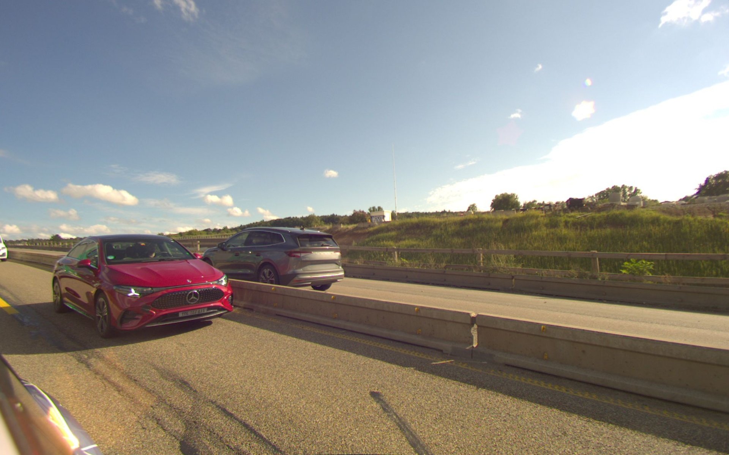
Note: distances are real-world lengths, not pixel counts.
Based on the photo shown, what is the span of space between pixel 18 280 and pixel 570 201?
167ft

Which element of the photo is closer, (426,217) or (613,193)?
(613,193)

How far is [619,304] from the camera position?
8.89 metres

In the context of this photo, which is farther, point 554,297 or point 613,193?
point 613,193

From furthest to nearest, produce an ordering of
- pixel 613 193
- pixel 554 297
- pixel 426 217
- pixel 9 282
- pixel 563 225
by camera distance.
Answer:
pixel 426 217, pixel 613 193, pixel 563 225, pixel 9 282, pixel 554 297

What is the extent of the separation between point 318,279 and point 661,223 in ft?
136

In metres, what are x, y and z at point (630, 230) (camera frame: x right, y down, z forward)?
(26.67, 0.45, 37.17)

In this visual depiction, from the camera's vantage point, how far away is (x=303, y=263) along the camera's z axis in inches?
303

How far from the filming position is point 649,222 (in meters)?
37.2

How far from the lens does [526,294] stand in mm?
10559

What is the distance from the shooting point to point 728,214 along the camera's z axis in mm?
34684

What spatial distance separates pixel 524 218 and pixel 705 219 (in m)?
16.9

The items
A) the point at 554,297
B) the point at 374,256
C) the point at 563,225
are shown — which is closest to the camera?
the point at 374,256

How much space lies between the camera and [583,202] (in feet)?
152

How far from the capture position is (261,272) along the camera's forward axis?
28.5 ft

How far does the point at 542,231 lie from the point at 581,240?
177 inches

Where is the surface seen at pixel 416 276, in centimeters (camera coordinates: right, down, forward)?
(203, 172, 1323)

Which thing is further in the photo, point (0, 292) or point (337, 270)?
point (0, 292)

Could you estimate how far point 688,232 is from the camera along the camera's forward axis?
111 feet

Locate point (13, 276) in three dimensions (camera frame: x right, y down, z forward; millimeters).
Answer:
(-12968, 1847, 14235)

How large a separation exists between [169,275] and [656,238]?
138 ft

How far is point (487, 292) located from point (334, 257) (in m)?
5.43

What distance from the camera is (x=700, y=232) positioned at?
33.3 m
